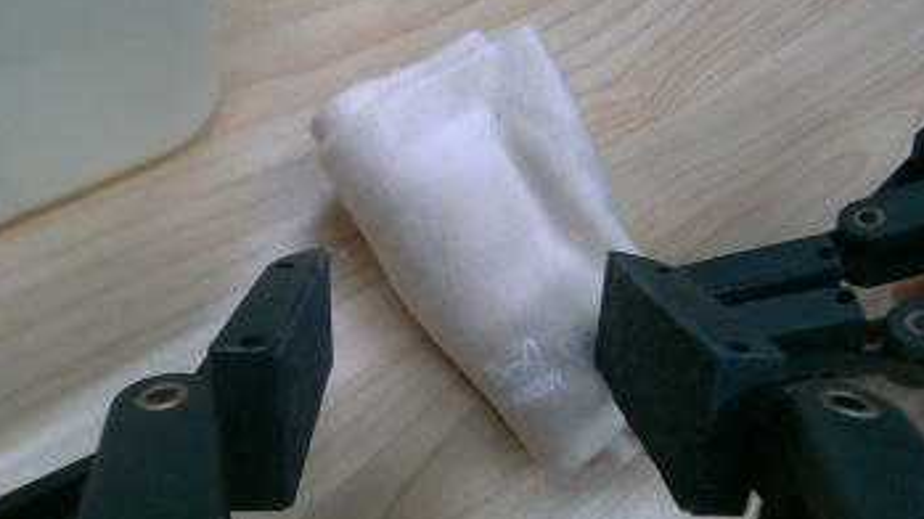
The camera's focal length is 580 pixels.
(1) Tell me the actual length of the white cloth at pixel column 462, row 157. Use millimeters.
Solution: About 93 mm.
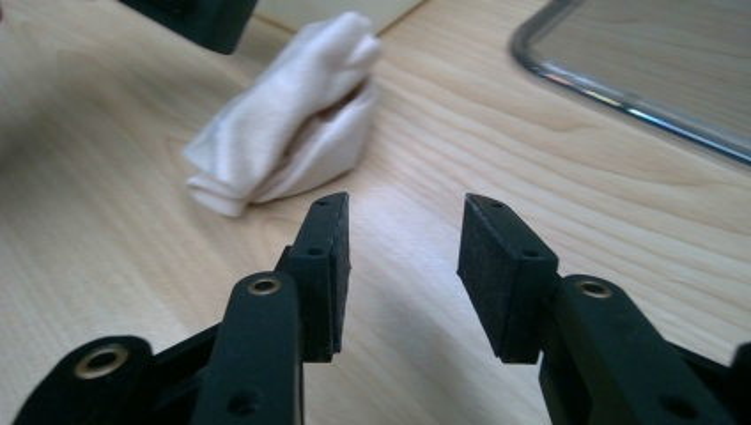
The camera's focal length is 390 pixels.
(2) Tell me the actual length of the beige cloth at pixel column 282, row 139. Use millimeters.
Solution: About 91 mm.
